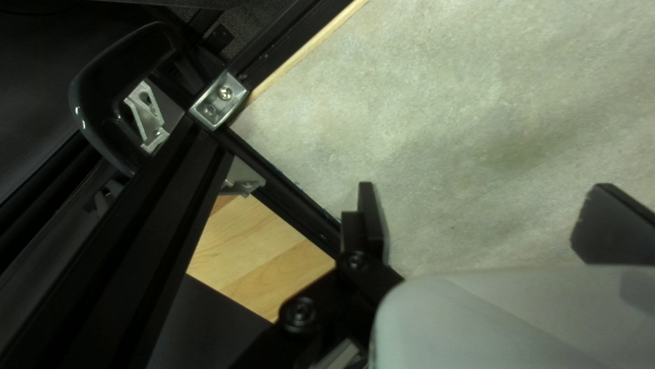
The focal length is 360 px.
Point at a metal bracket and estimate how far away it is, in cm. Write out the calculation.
Position in the image: (219, 101)
Edge pixels: (201, 122), (237, 81)
Size in pixels = sqrt((237 - 201)^2 + (122 - 81)^2) = 55 px
True size ≈ 3.4 cm
Distance from the camera = focal length * true size / size in pixels = 360 * 3.4 / 55 = 22.3 cm
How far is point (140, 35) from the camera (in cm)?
29.6
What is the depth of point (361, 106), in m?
0.239
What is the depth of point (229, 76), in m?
0.227
